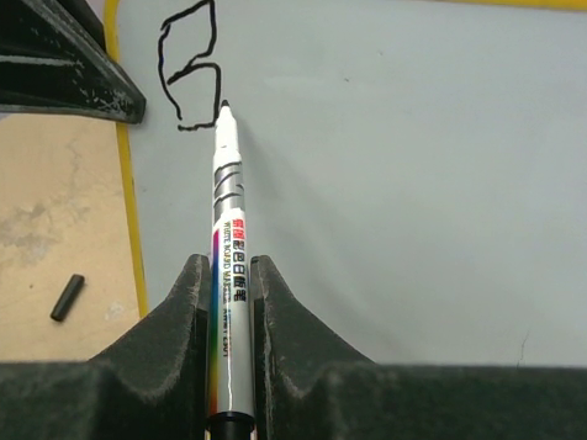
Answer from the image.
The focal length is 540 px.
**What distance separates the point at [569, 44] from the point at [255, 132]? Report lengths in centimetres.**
11 centimetres

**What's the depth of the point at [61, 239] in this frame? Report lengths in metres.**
0.48 metres

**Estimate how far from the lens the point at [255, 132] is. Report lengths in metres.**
0.22 metres

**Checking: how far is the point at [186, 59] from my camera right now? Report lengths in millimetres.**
215 millimetres

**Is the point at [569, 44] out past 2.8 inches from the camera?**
yes

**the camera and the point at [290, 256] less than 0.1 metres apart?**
no

